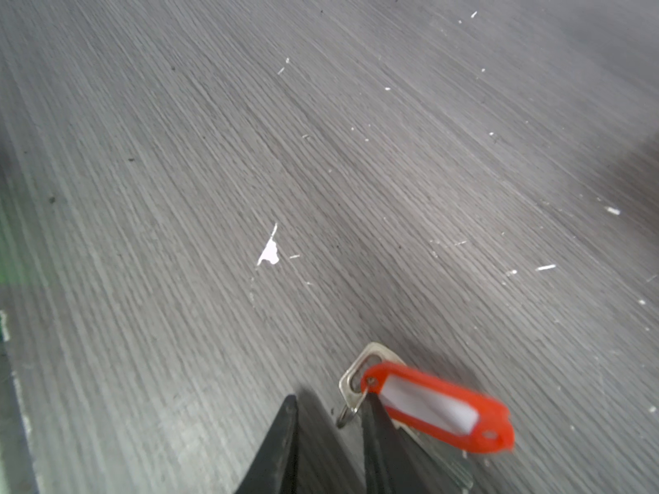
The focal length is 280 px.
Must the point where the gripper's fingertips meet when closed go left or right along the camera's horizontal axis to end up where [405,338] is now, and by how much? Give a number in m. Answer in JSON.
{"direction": "right", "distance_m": 0.031}

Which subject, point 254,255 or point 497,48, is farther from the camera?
point 497,48

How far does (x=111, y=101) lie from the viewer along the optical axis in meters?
0.161

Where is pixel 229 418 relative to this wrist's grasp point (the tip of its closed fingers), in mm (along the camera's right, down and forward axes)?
(-35, 5, 3)

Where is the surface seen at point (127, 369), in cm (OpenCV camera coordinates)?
(-7.4, 4.2, 10.3)

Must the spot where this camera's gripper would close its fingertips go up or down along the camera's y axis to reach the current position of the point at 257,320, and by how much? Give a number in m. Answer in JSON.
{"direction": "up", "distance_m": 0.023}

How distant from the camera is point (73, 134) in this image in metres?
0.149

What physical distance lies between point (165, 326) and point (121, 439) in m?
0.036

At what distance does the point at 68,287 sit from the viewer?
115mm

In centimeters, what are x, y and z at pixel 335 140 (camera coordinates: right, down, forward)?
(0.3, -5.6, 15.7)

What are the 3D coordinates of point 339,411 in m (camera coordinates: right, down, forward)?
(0.004, 0.056, 0.100)

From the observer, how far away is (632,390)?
0.107 metres

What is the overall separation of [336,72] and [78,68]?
0.158 m

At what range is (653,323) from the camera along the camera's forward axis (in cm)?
12.0

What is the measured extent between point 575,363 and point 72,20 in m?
0.344

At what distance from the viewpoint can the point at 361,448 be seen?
0.095m

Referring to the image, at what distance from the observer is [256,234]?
0.129 m

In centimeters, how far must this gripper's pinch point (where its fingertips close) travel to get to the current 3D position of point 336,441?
1.3

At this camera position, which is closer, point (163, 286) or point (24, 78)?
point (163, 286)

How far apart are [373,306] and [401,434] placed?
0.145 ft

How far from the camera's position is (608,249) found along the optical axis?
0.441ft

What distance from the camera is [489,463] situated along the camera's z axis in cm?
9.5

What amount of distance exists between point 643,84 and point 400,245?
0.225 m

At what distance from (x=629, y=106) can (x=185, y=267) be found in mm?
286

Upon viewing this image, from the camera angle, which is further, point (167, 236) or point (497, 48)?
point (497, 48)

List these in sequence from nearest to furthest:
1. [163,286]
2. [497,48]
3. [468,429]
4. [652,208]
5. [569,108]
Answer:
[468,429] → [163,286] → [652,208] → [569,108] → [497,48]

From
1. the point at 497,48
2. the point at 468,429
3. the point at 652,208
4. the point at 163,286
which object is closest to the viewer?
the point at 468,429
